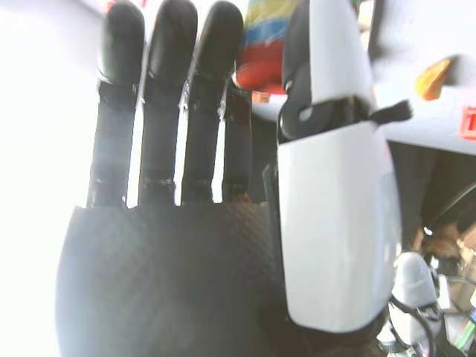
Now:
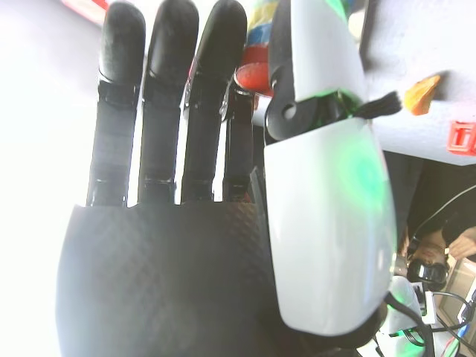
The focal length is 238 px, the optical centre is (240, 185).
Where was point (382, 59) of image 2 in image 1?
[392, 46]
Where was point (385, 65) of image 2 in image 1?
[395, 52]
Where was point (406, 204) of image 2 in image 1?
[419, 196]
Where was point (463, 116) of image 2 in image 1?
[474, 101]
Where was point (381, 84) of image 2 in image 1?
[391, 70]
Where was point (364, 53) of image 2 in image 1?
[373, 40]
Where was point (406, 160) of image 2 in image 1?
[418, 151]
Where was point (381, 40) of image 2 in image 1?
[391, 27]
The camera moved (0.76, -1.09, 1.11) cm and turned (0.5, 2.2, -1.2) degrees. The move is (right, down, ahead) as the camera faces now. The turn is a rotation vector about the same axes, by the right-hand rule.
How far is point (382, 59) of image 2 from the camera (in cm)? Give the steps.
Same point in image 1: (392, 46)
Lens distortion: too large to triangulate
Depth ≈ 20.6 cm
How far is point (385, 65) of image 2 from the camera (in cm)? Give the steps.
Same point in image 1: (395, 52)
Lens distortion: too large to triangulate
Depth ≈ 21.5 cm
